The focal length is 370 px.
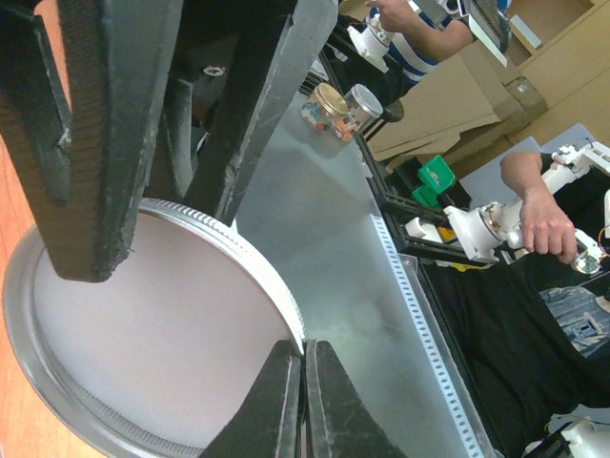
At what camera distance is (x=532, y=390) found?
80.0 centimetres

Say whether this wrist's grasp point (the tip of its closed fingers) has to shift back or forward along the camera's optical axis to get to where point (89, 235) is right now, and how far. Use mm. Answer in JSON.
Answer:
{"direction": "back", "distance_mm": 26}

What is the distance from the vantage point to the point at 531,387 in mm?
801

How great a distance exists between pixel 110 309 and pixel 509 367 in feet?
3.020

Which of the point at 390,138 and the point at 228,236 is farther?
the point at 390,138

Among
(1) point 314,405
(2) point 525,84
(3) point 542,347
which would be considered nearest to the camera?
(1) point 314,405

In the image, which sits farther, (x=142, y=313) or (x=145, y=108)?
(x=142, y=313)

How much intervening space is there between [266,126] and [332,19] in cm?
3.5

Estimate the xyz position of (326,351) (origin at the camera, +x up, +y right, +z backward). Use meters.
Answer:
(-0.027, 0.006, -0.083)

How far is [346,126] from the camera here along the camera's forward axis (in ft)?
2.746

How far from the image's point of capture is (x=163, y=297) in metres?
0.100

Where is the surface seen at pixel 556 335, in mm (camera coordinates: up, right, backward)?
(-227, 554, -802)

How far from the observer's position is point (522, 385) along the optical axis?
2.618 feet

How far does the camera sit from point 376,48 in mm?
1334

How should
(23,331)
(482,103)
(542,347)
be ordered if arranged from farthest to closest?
(482,103), (542,347), (23,331)

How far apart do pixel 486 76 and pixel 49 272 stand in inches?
113.67

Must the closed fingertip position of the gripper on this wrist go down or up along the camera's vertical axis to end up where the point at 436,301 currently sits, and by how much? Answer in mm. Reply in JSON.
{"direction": "down", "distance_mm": 105}

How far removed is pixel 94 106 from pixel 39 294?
74 millimetres

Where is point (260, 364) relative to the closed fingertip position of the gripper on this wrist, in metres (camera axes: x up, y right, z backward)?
(-0.002, -0.012, -0.005)

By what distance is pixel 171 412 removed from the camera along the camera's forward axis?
0.382 feet

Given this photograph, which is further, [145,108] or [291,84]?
[291,84]

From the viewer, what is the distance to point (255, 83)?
87 mm

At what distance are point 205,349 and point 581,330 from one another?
947 millimetres

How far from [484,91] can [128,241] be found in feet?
9.133

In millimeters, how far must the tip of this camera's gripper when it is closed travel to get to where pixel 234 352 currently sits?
20

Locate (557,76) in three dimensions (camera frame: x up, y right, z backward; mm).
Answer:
(1134, 1883, -2714)

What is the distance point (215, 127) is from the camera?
92mm
